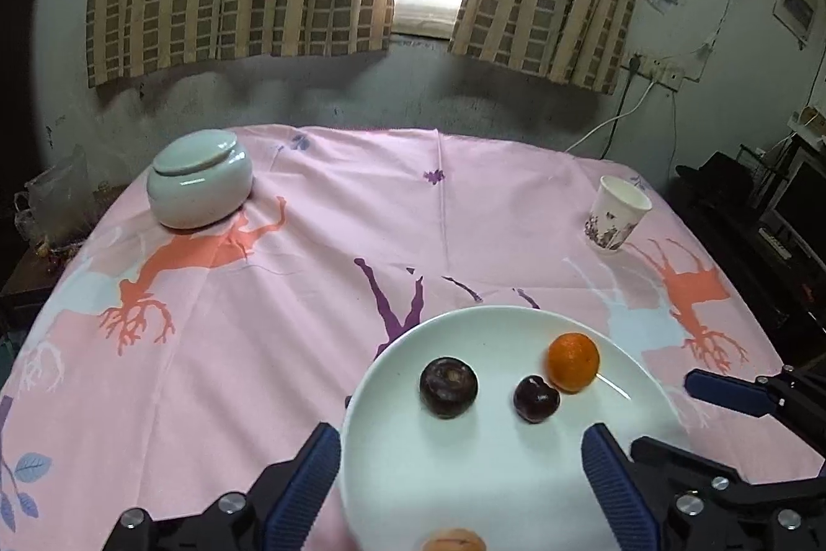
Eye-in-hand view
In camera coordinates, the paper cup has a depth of 16 inches.
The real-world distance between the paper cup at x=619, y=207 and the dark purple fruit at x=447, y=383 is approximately 12 inches.
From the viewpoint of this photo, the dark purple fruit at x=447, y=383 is 10 inches away.
